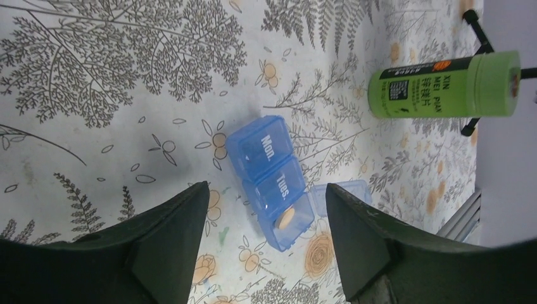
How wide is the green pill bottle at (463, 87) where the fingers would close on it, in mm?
about 47mm
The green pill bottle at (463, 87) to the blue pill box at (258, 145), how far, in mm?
about 175mm
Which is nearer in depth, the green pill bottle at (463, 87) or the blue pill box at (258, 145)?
the blue pill box
